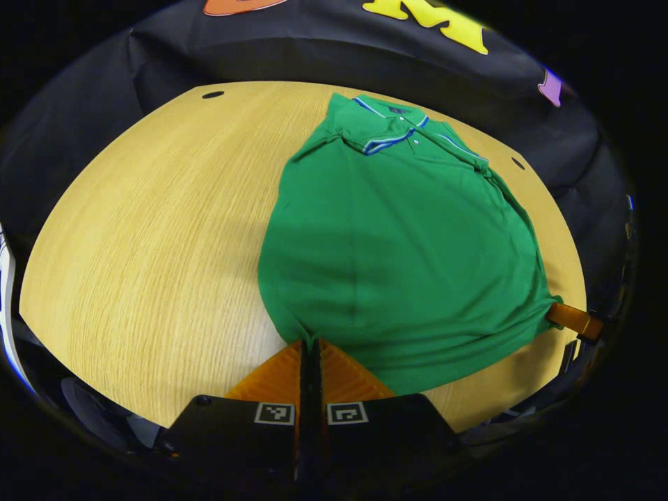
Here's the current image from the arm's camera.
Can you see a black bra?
No
Please report the distance between the lens and the wooden table located at x=146, y=229. Use inches. A rough figure will do. Just the number.
6
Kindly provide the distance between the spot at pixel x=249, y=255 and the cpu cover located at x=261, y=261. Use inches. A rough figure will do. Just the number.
Cpu cover not found
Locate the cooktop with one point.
No cooktop in view
Find a green polo shirt. Give the pixel, then the depth in inches.
x=396, y=236, 8 in
